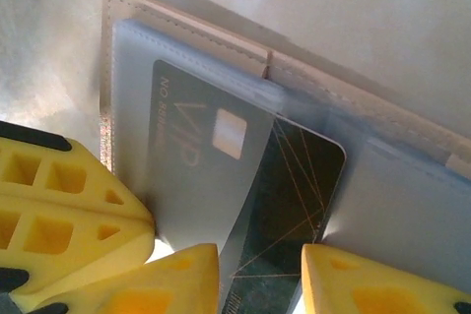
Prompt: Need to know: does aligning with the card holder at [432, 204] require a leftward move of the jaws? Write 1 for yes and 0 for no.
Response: 0

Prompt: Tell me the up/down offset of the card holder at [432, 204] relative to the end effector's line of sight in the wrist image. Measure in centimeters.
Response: In the gripper frame, the card holder at [432, 204]'s up/down displacement from the approach line is 2.5 cm up.

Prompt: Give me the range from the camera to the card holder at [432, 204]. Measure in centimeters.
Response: Judging by eye, the card holder at [432, 204] is 7.3 cm from the camera.

